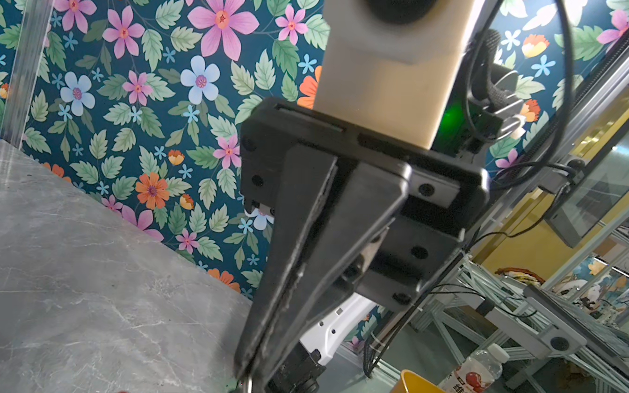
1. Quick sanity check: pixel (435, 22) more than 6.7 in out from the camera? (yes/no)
no
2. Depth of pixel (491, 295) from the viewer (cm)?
about 74.2 cm
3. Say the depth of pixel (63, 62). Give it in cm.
about 63.8 cm
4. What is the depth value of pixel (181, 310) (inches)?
about 21.1 in
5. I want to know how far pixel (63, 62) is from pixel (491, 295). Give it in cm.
about 105.5 cm
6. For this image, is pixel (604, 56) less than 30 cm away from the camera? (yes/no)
no
